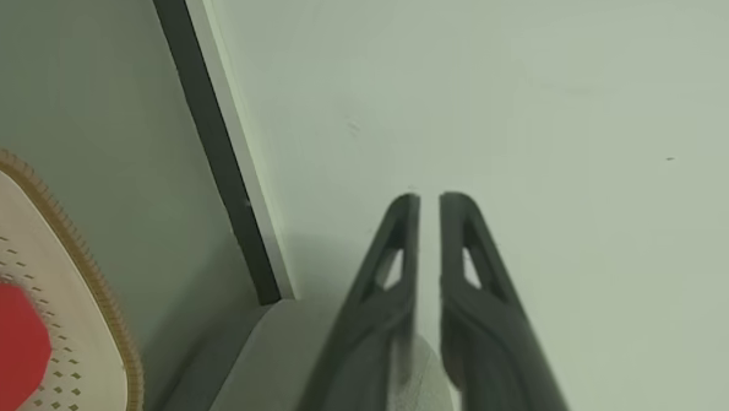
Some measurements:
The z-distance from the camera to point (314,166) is 74 cm.
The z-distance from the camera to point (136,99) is 70 cm.
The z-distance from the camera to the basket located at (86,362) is 46 cm.
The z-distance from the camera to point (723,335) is 68 cm.
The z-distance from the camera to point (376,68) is 64 cm.
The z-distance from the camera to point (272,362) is 74 cm.
